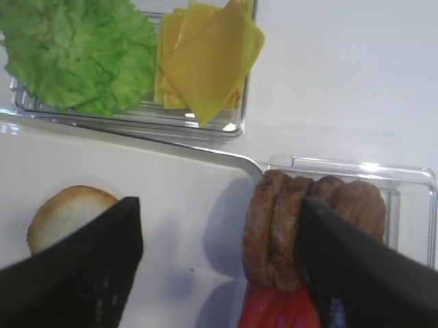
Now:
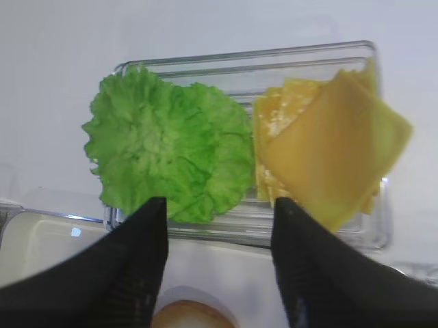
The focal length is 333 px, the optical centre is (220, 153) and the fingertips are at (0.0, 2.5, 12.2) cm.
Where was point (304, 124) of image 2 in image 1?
[198, 40]
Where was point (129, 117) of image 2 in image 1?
[41, 8]
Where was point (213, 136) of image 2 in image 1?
[121, 44]
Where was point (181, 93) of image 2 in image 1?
[96, 1]
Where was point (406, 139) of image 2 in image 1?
[260, 47]
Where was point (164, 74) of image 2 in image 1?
out of view
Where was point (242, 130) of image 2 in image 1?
[148, 43]
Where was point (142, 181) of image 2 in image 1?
[49, 69]
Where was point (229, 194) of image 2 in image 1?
[130, 95]
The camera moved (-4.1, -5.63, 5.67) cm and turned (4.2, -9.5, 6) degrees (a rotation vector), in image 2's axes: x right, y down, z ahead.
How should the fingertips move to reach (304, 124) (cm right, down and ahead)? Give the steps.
In image 1: (198, 40)
Lens distortion: small
Without the rotation = (198, 40) rotated by (-4.2, 9.5, -6) degrees = (243, 67)
Shift in x = 243 - 304 = -61 px
Pixels from centre = 243 - 220 = 23 px
Depth = (focal length × move right - pixels from centre × move ahead) / shift = (333 × (-4.1) - 23 × 5.67) / (-61) = (-1365.3 - 130.41) / (-61) = -1495.71 / (-61) = 24.5 cm
Right of the camera = (x - centre x) × depth / focal length = (304 - 220) × 24.5 / 333 = 6.2 cm
Down from the camera = (y - centre y) × depth / focal length = (124 - 153) × 24.5 / 333 = -2.1 cm
From the fingertips = (right, down, depth) - fingertips = (6.2, -2.1, 24.5) - (0.0, 2.5, 12.2) = (6.2, -4.6, 12.3) cm
Would the fingertips close on that exact spot? no
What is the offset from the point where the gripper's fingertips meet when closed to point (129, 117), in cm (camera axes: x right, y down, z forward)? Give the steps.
In image 1: (41, 8)
Lens distortion: small
Without the rotation = (41, 8) rotated by (-4.2, 9.5, -6) degrees = (99, 60)
Shift in y = 60 - 117 = -57 px
Pixels from centre = 60 - 153 = -93 px
Depth = (focal length × move down - pixels from centre × move ahead) / shift = (333 × (-5.63) - (-93) × 5.67) / (-57) = (-1874.79 - (-527.31)) / (-57) = -1347.48 / (-57) = 23.6 cm
Right of the camera = (x - centre x) × depth / focal length = (129 - 220) × 23.6 / 333 = -6.4 cm
Down from the camera = (y - centre y) × depth / focal length = (117 - 153) × 23.6 / 333 = -2.6 cm
From the fingertips = (right, down, depth) - fingertips = (-6.4, -2.6, 23.6) - (0.0, 2.5, 12.2) = (-6.4, -5.1, 11.4) cm
Would the fingertips close on that exact spot? no
